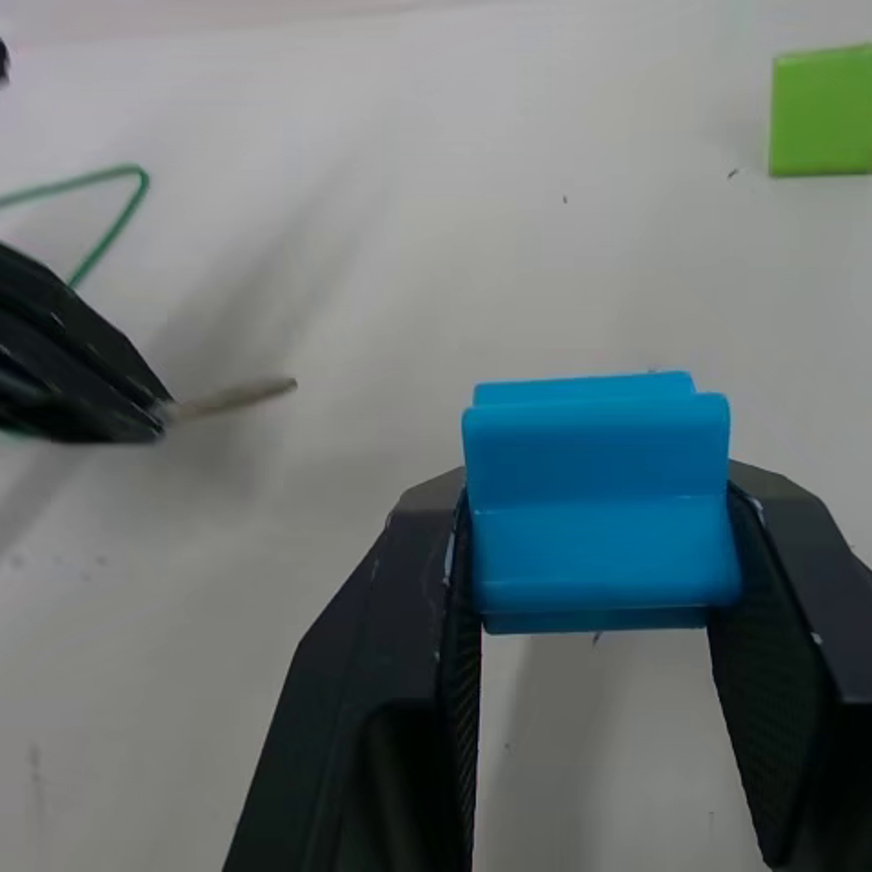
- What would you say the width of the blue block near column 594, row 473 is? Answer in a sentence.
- From the image, the width of the blue block near column 594, row 473 is estimated at 2.8 centimetres.
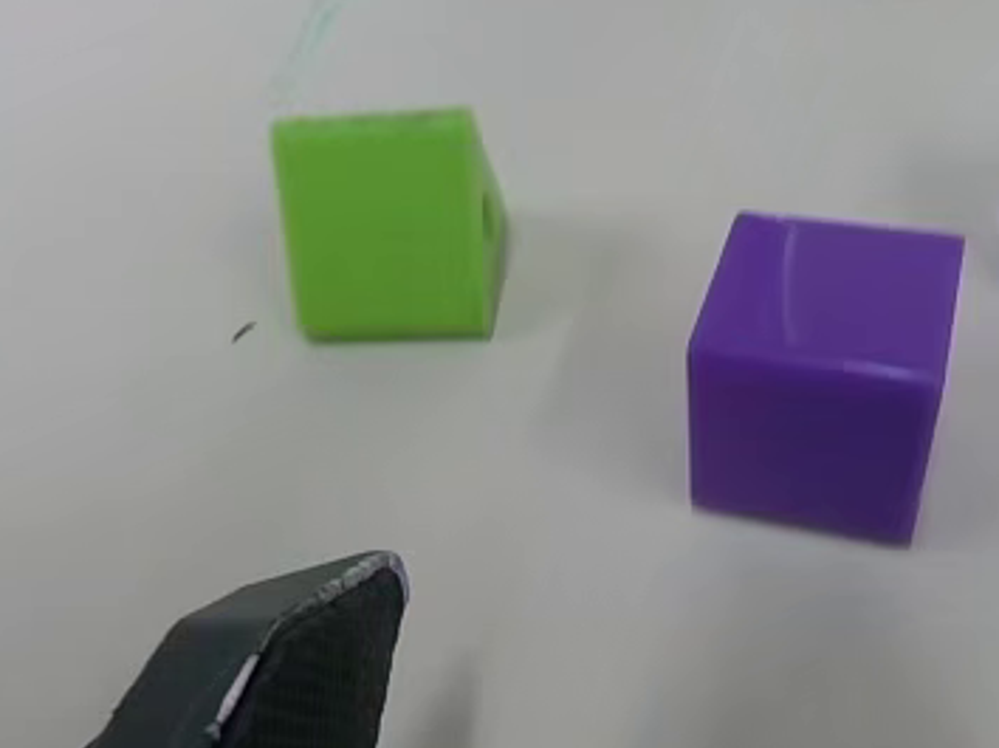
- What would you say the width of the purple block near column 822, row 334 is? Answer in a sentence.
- From the image, the width of the purple block near column 822, row 334 is estimated at 2.8 centimetres.
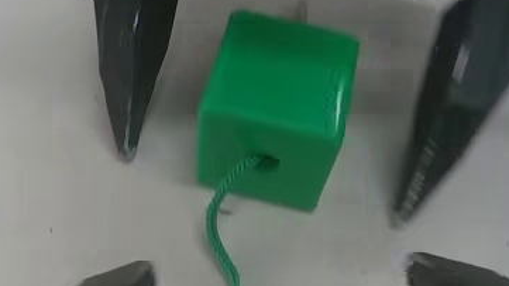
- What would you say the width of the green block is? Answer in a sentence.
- From the image, the width of the green block is estimated at 2.7 centimetres.
